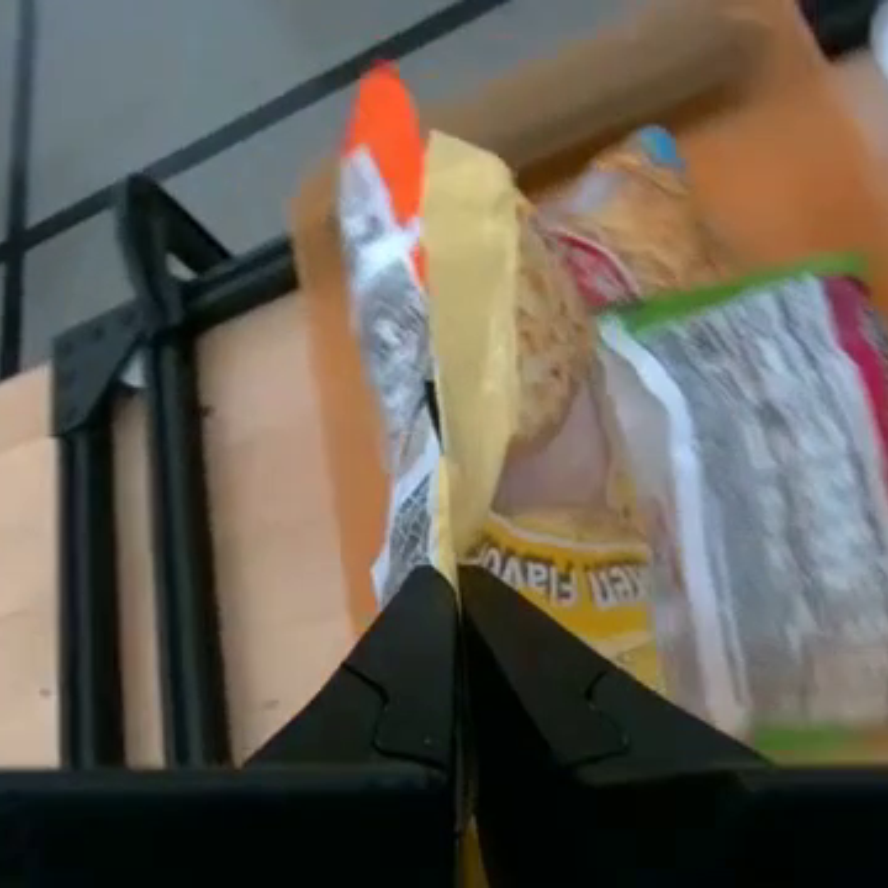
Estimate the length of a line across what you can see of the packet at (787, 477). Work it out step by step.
True size ≈ 12.1 cm
Edges: (732, 285), (858, 723)
Size in pixels = sqrt((858 - 732)^2 + (723 - 285)^2) = 456 px
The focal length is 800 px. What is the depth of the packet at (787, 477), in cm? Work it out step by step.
Distance from the camera = focal length * true size / size in pixels = 800 * 12.1 / 456 = 21.2 cm
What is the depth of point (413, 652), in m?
0.078
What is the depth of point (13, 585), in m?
0.432
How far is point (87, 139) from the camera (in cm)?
201.2
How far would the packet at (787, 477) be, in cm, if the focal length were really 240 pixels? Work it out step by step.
Distance from the camera = focal length * true size / size in pixels = 240 * 12.1 / 456 = 6.4 cm
